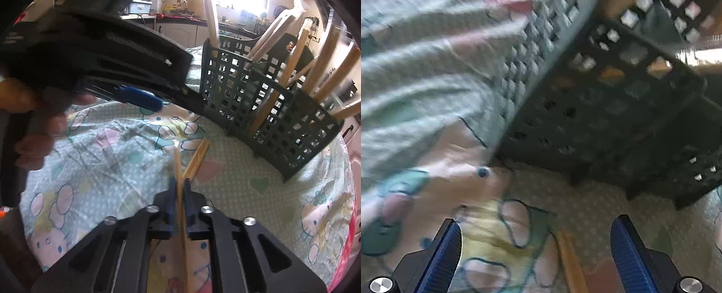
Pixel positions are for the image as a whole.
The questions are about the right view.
**Question:** Check: the dark green slotted utensil basket at pixel 633,114 nearer than 30 cm to camera? Reply YES or NO.
**Answer:** YES

**Question:** Quick check: how far is the dark green slotted utensil basket at pixel 633,114 from the loose chopsticks at pixel 580,279 (centimeters)? No need to be exact.
**Answer:** 9

**Question:** Find the distance between the point at 362,35 and the camera. Measure in centimeters. No need to be exact.
**Answer:** 16

**Question:** The loose chopsticks at pixel 580,279 — depth (centimeters)? No need to be exact.
**Answer:** 16

**Question:** Distance between the point at 533,181 and the point at 594,6 please
Measure in centimeters. No need to be exact.
**Answer:** 11

**Question:** Estimate depth: the point at 533,181. Measure in centimeters. No need to be exact.
**Answer:** 18

**Question:** Which one is closer up, the point at 601,171 or the point at 594,19?
**Answer:** point at 594,19

